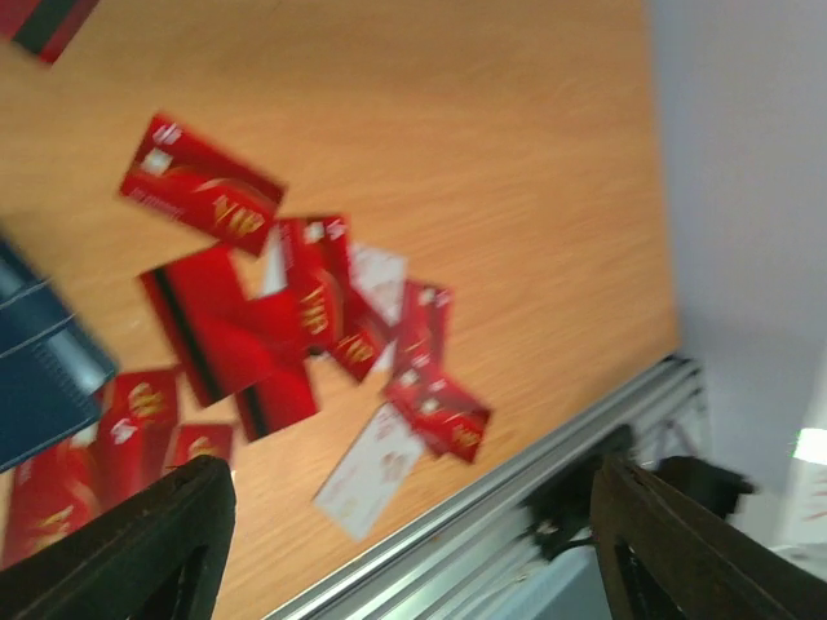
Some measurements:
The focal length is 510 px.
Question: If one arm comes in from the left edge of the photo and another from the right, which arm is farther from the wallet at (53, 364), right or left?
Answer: right

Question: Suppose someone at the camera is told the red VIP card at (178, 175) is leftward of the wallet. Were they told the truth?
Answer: no

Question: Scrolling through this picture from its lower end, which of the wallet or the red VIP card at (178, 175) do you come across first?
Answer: the wallet

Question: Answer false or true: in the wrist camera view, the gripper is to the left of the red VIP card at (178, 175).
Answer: false

